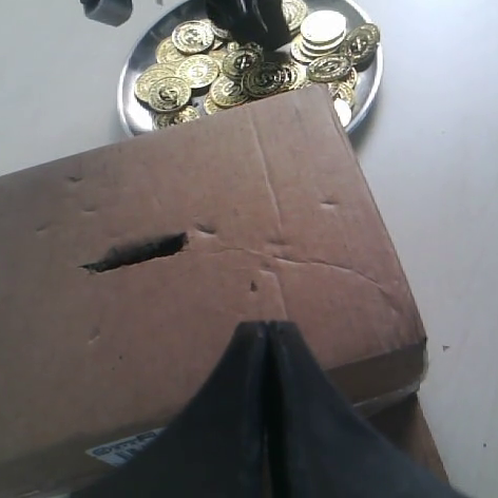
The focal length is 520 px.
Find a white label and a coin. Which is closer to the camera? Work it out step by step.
White label: pixel (117, 453), depth ≈ 20.4 cm
Coin: pixel (192, 36), depth ≈ 43.6 cm
Compare the depths: 20.4 < 43.6
Closer to the camera: white label
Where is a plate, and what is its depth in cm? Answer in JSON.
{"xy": [134, 115], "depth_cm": 40.4}
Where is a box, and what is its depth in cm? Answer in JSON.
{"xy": [101, 273], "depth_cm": 22.0}
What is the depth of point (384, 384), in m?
0.208
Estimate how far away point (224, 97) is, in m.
0.401
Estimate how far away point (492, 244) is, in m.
0.311
